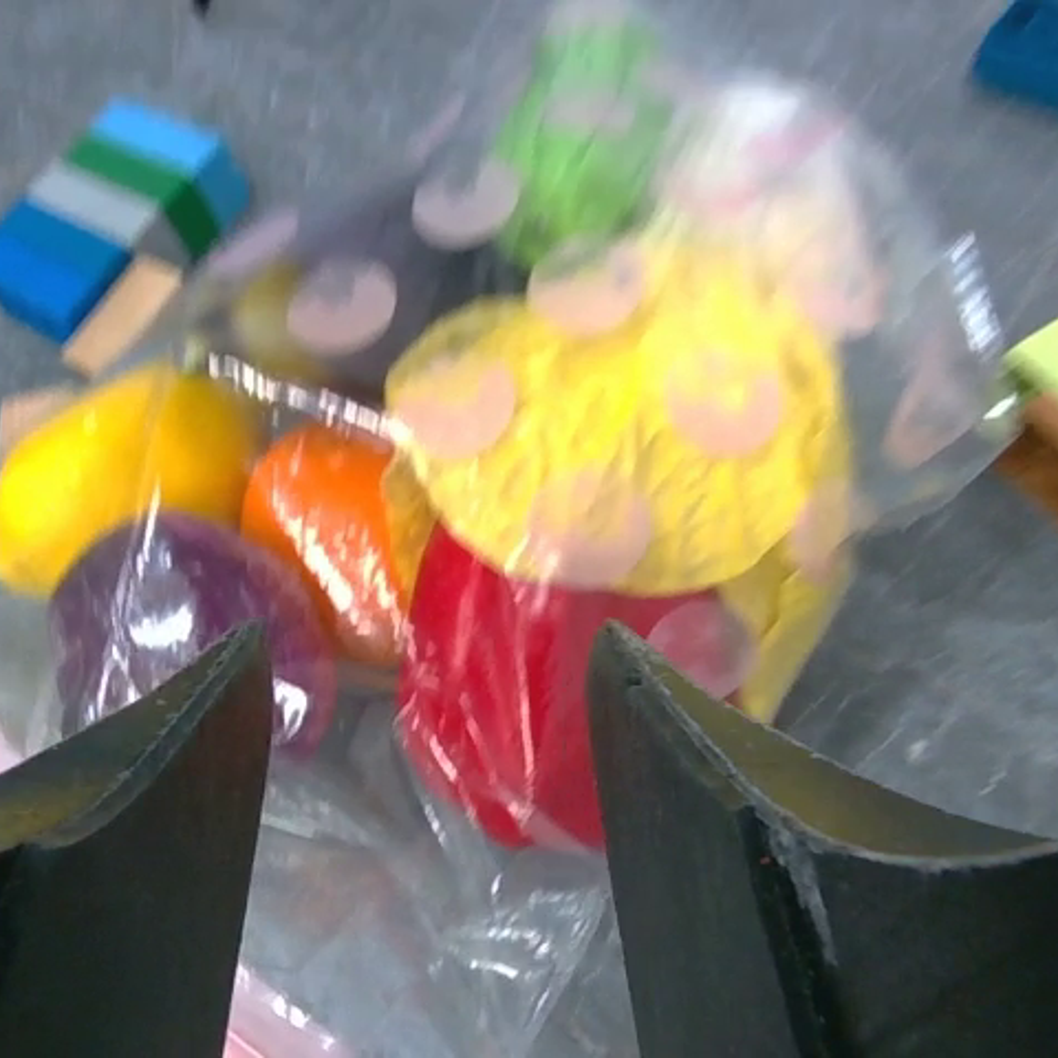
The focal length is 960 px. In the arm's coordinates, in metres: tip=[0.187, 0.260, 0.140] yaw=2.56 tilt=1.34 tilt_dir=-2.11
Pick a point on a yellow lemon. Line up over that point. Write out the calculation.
Yellow lemon: at (153, 441)
Where the gripper would land: (491, 735)
Offset right in the image ≈ -0.091 m
Offset up in the image ≈ 0.086 m
Image right, in the arm's axes = (cos(yaw), sin(yaw)) = (cos(2.56), sin(2.56)) = (-0.836, 0.549)
Image up, in the arm's axes = (-sin(yaw), cos(yaw)) = (-0.549, -0.836)
Move = offset right × image right + offset up × image up = -0.091 × (-0.836, 0.549) + 0.086 × (-0.549, -0.836) = (0.029, -0.122) m
New position = tip + move = (0.187, 0.260) + (0.029, -0.122) = (0.216, 0.138) m
Length of the move = √(0.029² + (-0.122)²) = 0.125 m
Lined up before the move (within 0.02 m)? 0.125 ≥ 0.02, so no
